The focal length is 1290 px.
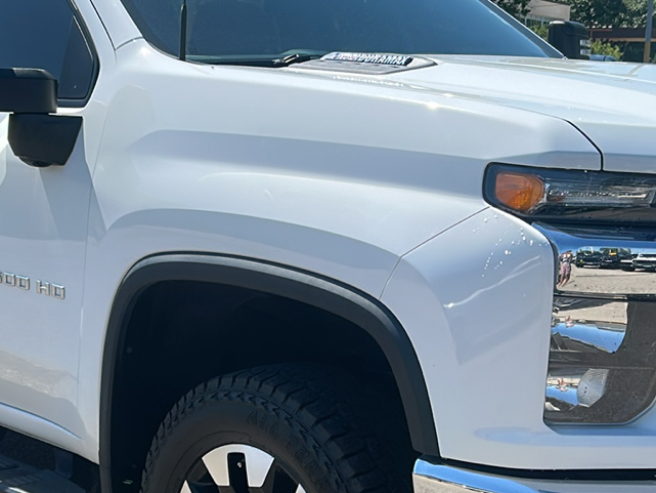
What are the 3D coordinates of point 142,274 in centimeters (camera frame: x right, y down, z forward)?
(-42, 6, 288)

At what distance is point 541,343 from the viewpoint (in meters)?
2.24

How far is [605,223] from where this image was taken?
2.30 m

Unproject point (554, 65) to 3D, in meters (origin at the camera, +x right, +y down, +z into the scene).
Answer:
(0.58, -0.47, 3.35)

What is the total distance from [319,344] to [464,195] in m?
0.79

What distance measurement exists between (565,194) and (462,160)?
197 millimetres

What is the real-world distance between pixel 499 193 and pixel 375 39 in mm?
1471

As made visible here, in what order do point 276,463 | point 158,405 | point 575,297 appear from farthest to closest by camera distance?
point 158,405, point 276,463, point 575,297

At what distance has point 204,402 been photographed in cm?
280

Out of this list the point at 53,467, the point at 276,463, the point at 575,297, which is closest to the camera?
the point at 575,297

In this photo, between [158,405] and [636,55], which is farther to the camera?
[636,55]

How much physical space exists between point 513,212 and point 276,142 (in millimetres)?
596

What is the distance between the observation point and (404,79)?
2.79 m

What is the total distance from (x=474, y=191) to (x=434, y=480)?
0.52 metres

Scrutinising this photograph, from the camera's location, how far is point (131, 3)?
3.26m

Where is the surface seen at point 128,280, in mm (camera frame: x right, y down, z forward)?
(-454, 77, 2914)

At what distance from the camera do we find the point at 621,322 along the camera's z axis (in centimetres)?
228

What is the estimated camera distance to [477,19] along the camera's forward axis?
4163 millimetres

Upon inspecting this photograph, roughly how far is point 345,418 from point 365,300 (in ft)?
0.89

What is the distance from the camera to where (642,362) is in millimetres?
2300

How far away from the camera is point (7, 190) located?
3.28 m

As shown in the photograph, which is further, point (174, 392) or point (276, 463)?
point (174, 392)

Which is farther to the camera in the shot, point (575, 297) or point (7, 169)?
point (7, 169)
